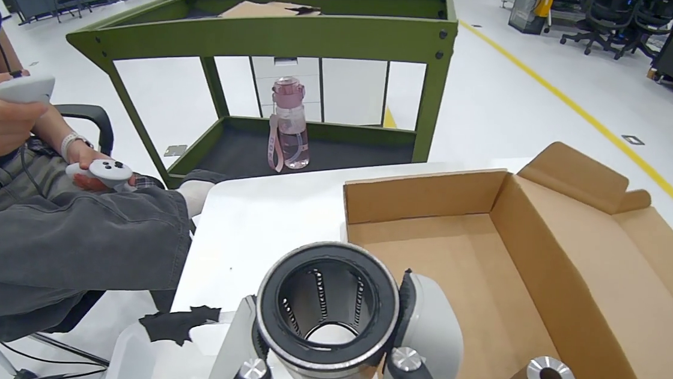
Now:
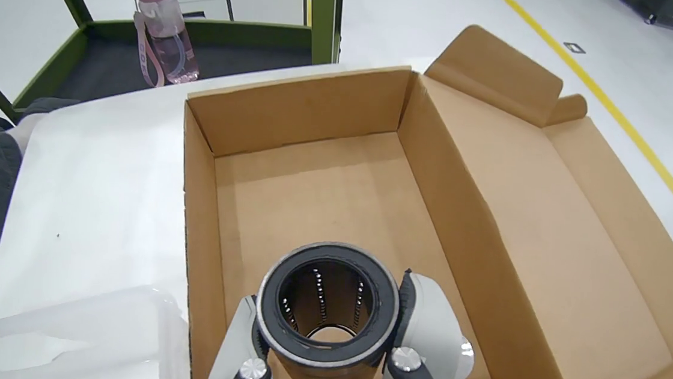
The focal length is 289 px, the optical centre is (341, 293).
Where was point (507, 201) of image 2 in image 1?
[591, 267]
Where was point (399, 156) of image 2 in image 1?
[492, 231]
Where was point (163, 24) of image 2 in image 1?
[290, 124]
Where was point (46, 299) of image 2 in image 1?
hidden
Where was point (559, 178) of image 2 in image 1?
[630, 254]
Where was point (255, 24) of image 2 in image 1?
[357, 127]
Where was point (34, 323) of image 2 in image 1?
hidden
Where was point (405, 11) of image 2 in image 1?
[469, 112]
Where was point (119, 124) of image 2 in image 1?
[275, 195]
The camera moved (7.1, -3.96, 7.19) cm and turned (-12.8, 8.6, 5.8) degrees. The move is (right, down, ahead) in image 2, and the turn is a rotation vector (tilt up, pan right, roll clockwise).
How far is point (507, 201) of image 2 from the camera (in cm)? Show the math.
Same point in image 1: (591, 267)
Lens distortion: too large to triangulate
Depth by eye ~ 21.9 cm
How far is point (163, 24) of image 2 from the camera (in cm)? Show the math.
Same point in image 1: (290, 124)
Lens distortion: too large to triangulate
Depth by eye ~ 52.3 cm
